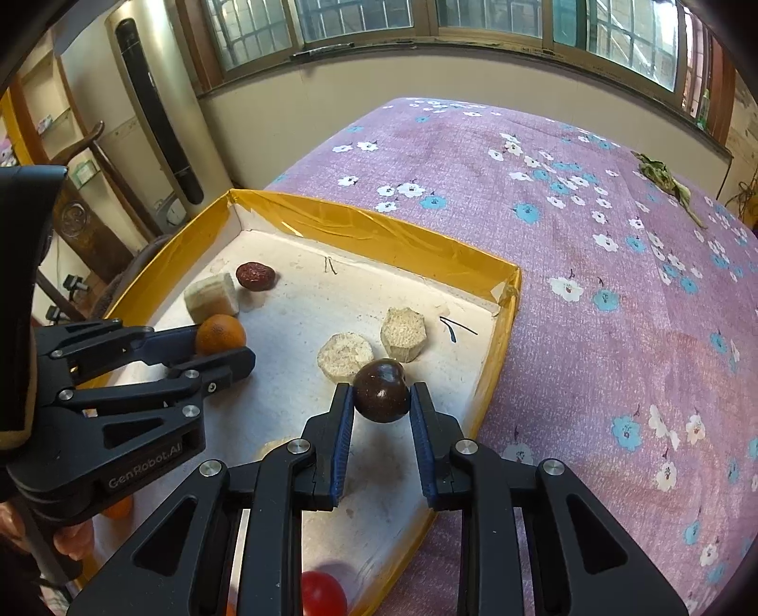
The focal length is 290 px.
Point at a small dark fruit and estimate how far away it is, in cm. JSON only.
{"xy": [380, 392], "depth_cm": 11.6}
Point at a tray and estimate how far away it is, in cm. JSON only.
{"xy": [346, 264], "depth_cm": 19.6}
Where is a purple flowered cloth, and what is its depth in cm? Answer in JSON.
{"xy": [622, 257], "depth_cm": 17.8}
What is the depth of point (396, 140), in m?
0.32
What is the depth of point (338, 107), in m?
1.07
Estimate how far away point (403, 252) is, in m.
0.17
